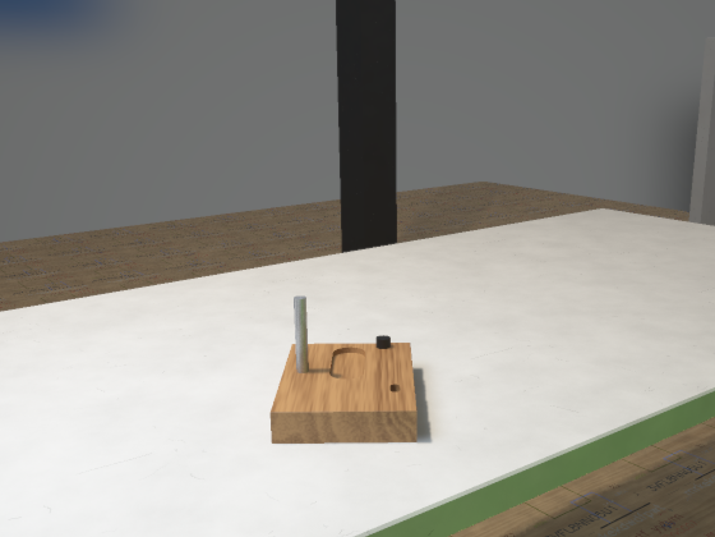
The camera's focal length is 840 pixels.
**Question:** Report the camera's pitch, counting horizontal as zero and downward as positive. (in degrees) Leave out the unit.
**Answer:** 14

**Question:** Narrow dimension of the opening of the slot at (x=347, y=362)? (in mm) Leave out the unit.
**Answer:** 30

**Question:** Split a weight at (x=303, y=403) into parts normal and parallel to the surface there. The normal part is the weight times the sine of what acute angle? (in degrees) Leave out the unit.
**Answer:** 90

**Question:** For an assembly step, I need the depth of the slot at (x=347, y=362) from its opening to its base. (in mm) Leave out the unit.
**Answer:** 5

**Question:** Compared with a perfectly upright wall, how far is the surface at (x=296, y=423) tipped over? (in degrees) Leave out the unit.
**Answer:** 0

